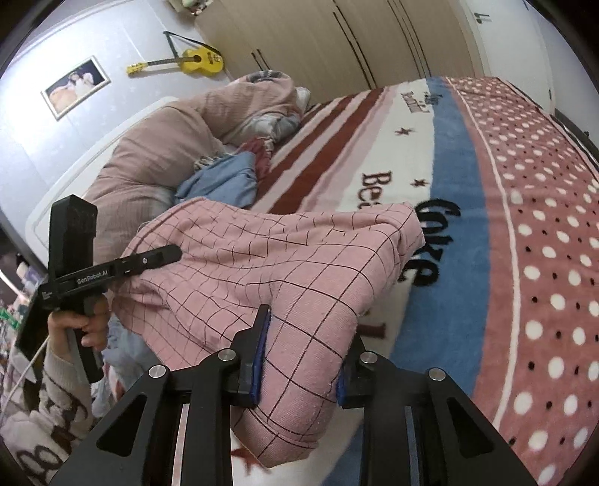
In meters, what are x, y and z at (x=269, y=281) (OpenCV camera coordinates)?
(-0.015, 0.016, 0.137)

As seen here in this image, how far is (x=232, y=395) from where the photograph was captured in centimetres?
6.6

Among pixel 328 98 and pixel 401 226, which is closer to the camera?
pixel 401 226

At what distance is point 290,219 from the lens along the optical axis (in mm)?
184

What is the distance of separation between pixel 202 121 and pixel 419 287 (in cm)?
73.9

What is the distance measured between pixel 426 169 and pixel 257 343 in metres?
0.35

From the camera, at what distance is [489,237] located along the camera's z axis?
0.18 meters

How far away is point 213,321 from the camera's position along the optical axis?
0.14 meters

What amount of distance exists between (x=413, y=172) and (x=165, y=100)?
1835 mm

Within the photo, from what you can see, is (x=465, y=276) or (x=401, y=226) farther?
(x=465, y=276)

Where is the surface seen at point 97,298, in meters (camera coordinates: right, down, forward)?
(-0.218, 0.049, 0.183)

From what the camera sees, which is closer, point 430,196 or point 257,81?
point 430,196

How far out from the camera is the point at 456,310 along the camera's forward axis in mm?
157

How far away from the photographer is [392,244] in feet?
0.37

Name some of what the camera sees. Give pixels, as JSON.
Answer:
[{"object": "yellow guitar", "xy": [187, 62]}]

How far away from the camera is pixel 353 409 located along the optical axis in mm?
147

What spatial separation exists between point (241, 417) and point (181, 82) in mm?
2243

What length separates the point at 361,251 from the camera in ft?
0.35
